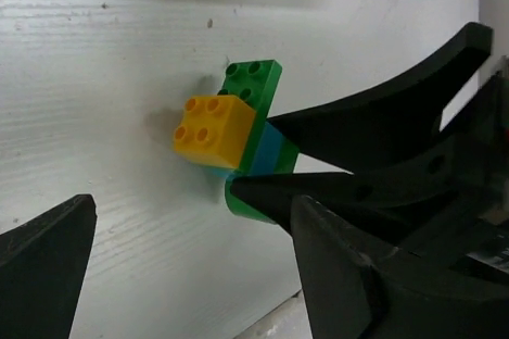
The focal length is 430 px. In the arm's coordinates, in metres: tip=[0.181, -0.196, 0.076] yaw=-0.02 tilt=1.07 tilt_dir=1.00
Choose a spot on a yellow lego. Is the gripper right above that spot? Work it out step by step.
Yellow lego: at (211, 135)
Spot straight below the gripper: (93, 185)
Error right in the picture ≈ 0.044 m
Error up in the picture ≈ 0.024 m
Picture right, in the arm's axes = (cos(yaw), sin(yaw)) = (cos(-0.02), sin(-0.02)) = (1.000, -0.020)
Picture up, in the arm's axes = (-sin(yaw), cos(yaw)) = (0.020, 1.000)
Move = error right * picture right + error up * picture up = 0.044 * (1.000, -0.020) + 0.024 * (0.020, 1.000) = (0.044, 0.023) m
Target = tip + move = (0.181, -0.196) + (0.044, 0.023) = (0.225, -0.173) m
Distance to move = sqrt(0.044^2 + 0.023^2) = 0.050 m
Lined up (within 0.02 m)? 0.050 >= 0.02, so no
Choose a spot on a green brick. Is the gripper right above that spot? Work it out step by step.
Green brick: at (252, 80)
Spot straight below the gripper: (93, 185)
Error right in the picture ≈ 0.075 m
Error up in the picture ≈ 0.053 m
Picture right, in the arm's axes = (cos(yaw), sin(yaw)) = (cos(-0.02), sin(-0.02)) = (1.000, -0.020)
Picture up, in the arm's axes = (-sin(yaw), cos(yaw)) = (0.020, 1.000)
Move = error right * picture right + error up * picture up = 0.075 * (1.000, -0.020) + 0.053 * (0.020, 1.000) = (0.076, 0.051) m
Target = tip + move = (0.181, -0.196) + (0.076, 0.051) = (0.257, -0.145) m
Distance to move = sqrt(0.076^2 + 0.051^2) = 0.092 m
Lined up (within 0.02 m)? 0.092 >= 0.02, so no
